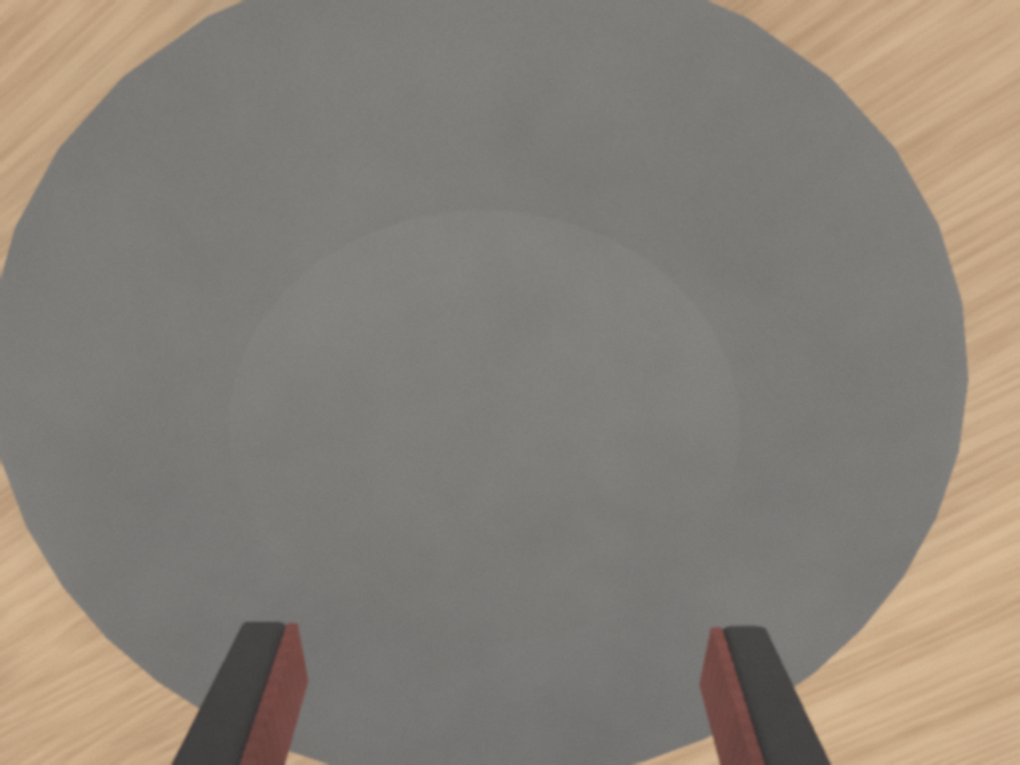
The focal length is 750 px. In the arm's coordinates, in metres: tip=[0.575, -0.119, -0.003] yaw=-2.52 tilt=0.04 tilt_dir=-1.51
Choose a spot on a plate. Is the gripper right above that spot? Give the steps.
Plate: pixel (480, 365)
Going straight down, the gripper lands at: (499, 348)
Error right in the picture ~ -0.004 m
Error up in the picture ~ -0.004 m
Picture right, in the arm's axes = (cos(yaw), sin(yaw)) = (cos(-2.52), sin(-2.52)) = (-0.813, -0.582)
Picture up, in the arm's axes = (-sin(yaw), cos(yaw)) = (0.582, -0.813)
Move = error right * picture right + error up * picture up = -0.004 * (-0.813, -0.582) + (-0.004) * (0.582, -0.813) = (0.001, 0.006) m
Goal = tip + move = (0.575, -0.119) + (0.001, 0.006) = (0.576, -0.113) m
Length of the move = sqrt(0.001**2 + 0.006**2) = 0.006 m
Lined up (within 0.02 m)? 0.006 < 0.02, so yes
